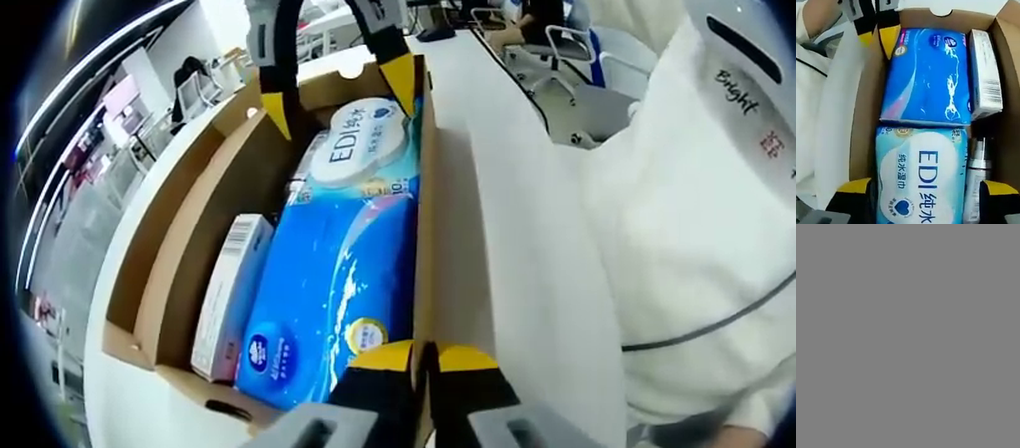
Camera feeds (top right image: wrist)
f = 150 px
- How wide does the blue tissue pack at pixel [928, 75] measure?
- 9.7 cm
